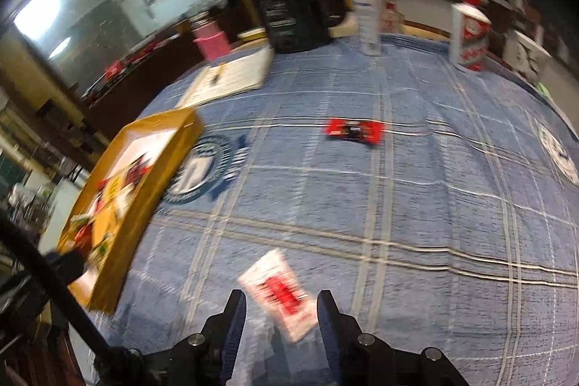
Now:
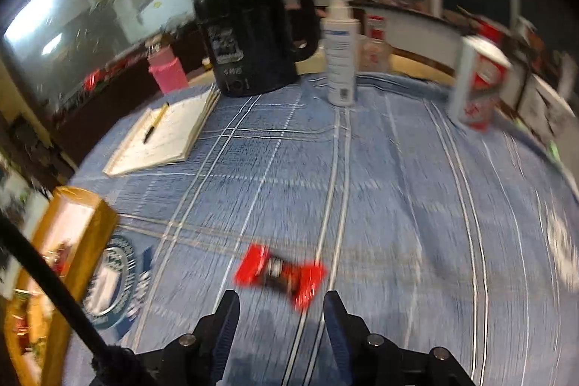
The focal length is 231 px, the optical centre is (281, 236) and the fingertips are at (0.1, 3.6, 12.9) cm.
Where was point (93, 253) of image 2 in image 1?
[182, 151]
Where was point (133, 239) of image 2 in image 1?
[225, 134]
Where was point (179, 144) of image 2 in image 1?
[251, 79]
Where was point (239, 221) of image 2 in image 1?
[320, 111]
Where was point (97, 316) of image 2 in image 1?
[186, 192]
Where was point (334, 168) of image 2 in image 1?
[378, 86]
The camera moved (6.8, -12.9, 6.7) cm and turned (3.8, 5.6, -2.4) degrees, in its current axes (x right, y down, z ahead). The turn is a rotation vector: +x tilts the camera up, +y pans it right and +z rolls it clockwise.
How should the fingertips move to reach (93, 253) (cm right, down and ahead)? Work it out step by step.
Same point in image 1: (182, 151)
Lens distortion: too large to triangulate
Depth by eye ≈ 20.4 cm
Right of the camera ≈ -22.2 cm
Down from the camera ≈ 1.9 cm
Offset = (right, down, depth) - fingertips = (-22.2, 1.9, 20.4) - (0.1, 3.6, 12.9) = (-22.3, -1.7, 7.5) cm
Between the fingers? no
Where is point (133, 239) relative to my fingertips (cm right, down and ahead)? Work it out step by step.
Same point in image 1: (225, 134)
Lens distortion: too large to triangulate
Depth by eye ≈ 22.3 cm
Right of the camera ≈ -16.8 cm
Down from the camera ≈ 0.3 cm
Offset = (right, down, depth) - fingertips = (-16.8, 0.3, 22.3) - (0.1, 3.6, 12.9) = (-16.9, -3.3, 9.4) cm
Between the fingers? no
